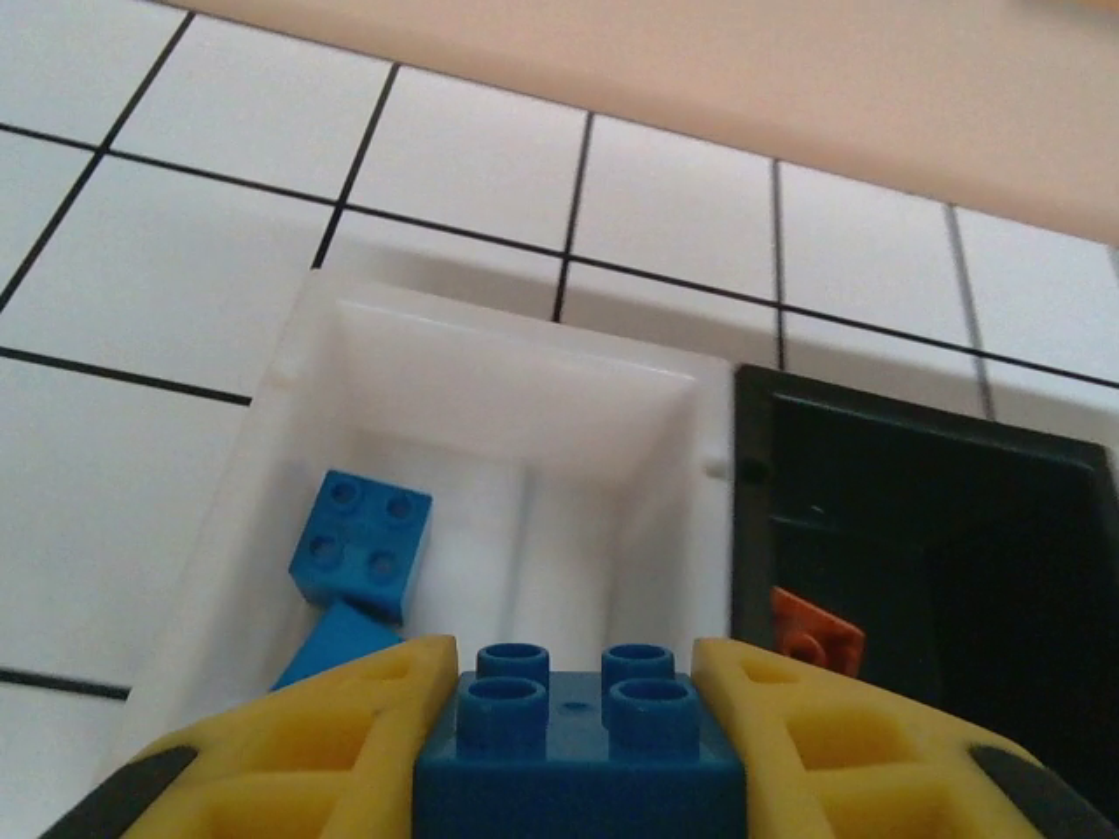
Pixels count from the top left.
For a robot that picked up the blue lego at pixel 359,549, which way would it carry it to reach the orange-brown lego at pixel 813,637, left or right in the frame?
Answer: Right.
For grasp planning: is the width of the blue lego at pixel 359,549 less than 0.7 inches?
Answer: No.
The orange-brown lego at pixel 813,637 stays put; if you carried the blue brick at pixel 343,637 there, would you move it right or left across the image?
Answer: Right.
